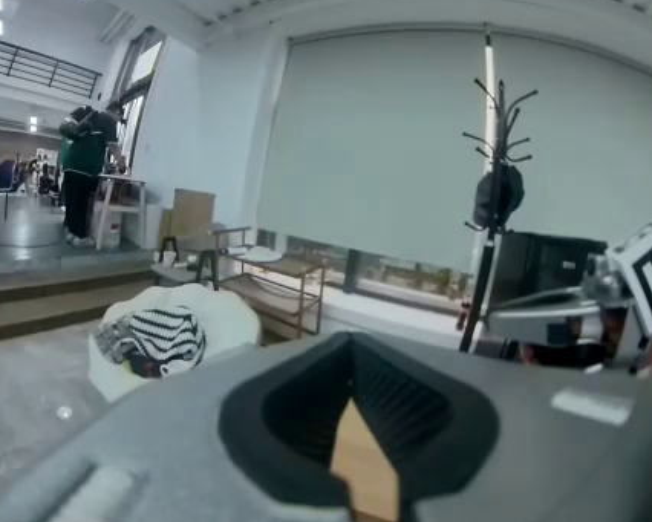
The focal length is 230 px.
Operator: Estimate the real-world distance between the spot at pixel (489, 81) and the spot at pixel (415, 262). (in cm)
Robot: Approximately 134.2 cm.
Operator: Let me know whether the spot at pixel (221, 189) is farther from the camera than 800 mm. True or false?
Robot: true
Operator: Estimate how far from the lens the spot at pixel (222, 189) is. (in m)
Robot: 1.826 m.
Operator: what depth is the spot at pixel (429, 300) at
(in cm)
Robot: The depth is 158.8 cm.
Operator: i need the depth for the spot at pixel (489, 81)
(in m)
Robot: Estimated at 1.021 m.
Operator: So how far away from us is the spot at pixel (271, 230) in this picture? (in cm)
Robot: Maybe 190.9 cm.
